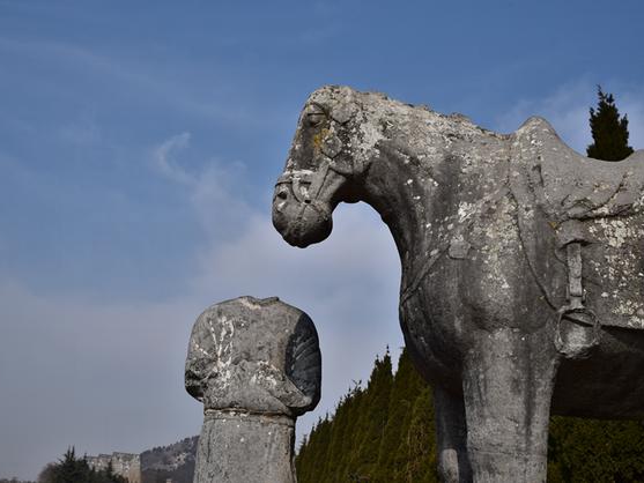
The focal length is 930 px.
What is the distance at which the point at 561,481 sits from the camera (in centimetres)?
1372

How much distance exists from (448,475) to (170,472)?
46026 millimetres

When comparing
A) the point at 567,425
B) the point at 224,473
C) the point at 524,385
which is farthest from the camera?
the point at 567,425

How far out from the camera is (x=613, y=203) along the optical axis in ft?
14.1

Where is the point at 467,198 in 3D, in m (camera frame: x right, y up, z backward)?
(0.69, 0.21, -4.43)

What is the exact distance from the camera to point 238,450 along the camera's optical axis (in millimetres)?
5037

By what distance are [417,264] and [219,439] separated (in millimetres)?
1542

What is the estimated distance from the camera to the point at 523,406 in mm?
4095

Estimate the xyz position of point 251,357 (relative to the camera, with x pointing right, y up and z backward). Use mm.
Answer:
(-392, -646, -5192)

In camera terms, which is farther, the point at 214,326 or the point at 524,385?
the point at 214,326

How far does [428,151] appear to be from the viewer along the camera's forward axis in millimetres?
4607

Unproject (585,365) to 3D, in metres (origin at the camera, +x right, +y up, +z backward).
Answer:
(1.21, -0.57, -4.26)

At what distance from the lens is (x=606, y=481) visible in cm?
1343

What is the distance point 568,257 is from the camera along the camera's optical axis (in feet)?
13.7

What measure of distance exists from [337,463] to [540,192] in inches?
1005

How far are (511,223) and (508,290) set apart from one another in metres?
0.33

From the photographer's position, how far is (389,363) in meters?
26.6

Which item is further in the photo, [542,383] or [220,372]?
[220,372]

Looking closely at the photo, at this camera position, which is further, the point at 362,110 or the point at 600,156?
the point at 600,156

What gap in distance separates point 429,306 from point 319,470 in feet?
90.2

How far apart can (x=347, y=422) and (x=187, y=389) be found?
24883mm

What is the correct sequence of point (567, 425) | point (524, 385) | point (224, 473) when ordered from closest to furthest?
point (524, 385) → point (224, 473) → point (567, 425)

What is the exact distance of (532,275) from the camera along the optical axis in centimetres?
416
